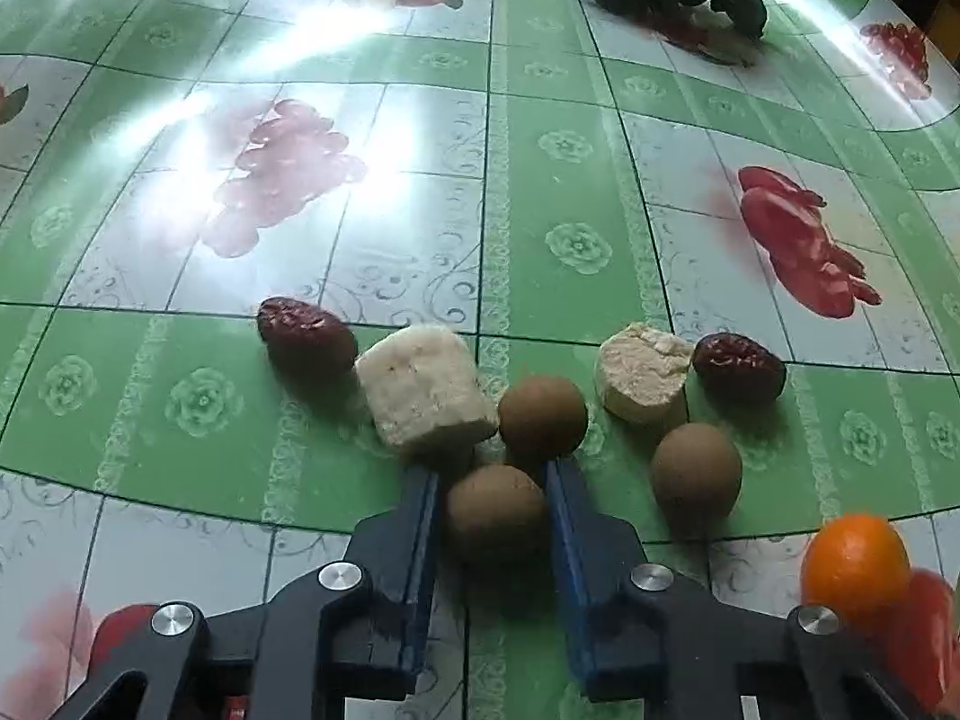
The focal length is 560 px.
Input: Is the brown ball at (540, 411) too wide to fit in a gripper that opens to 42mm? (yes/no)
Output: no
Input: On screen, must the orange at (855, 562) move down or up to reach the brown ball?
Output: up
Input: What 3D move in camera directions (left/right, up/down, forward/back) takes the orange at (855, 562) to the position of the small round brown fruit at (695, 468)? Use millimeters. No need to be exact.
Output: 40mm to the left, 23mm up, 17mm forward
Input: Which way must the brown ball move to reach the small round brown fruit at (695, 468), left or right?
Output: right
